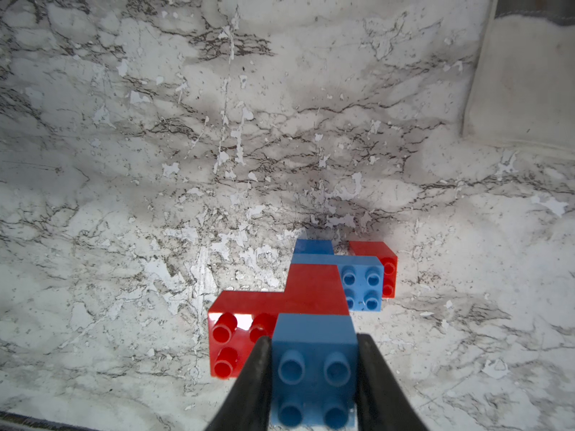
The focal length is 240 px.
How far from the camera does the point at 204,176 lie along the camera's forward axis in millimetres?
221

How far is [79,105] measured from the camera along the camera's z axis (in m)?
0.223

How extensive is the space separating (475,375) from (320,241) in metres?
0.199

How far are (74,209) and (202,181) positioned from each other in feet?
0.402

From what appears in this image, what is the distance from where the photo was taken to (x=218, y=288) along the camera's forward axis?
9.31 inches

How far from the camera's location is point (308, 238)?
0.720 ft

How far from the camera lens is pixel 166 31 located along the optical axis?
0.205 metres

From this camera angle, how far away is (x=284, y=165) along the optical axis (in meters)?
0.212

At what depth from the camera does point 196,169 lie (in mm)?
221

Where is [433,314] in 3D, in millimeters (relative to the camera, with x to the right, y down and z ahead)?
(139, 87, 218)

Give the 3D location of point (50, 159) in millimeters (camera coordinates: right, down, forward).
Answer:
(-209, -47, 234)

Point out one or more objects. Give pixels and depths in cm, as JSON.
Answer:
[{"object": "long red brick", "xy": [230, 344], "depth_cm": 11.2}, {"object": "small blue square brick", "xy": [316, 372], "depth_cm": 8.2}]

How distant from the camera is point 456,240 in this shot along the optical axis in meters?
0.205

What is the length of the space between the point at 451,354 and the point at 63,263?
14.99 inches

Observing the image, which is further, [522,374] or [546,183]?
[522,374]

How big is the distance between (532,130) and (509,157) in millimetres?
23

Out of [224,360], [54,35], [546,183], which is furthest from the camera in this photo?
[54,35]

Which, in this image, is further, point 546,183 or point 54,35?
point 54,35
